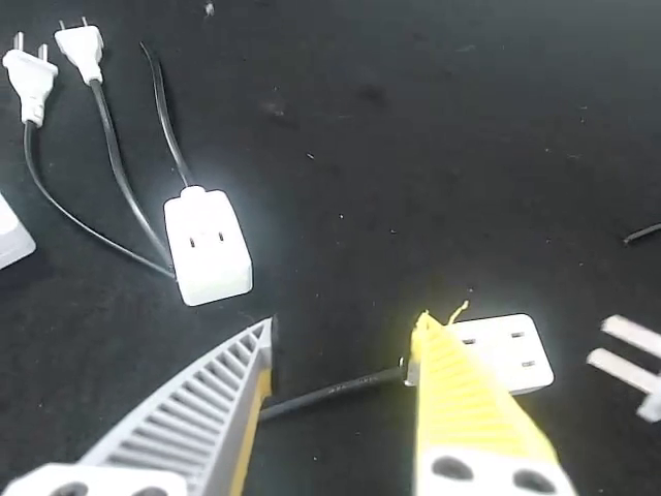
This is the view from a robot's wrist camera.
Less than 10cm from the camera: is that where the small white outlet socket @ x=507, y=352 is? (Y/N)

N

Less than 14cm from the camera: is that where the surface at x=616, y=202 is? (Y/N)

N

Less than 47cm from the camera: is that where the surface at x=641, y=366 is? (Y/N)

Y

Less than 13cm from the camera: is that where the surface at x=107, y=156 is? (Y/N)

N

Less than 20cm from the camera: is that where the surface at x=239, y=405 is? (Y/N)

Y

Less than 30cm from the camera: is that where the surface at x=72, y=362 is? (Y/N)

Y

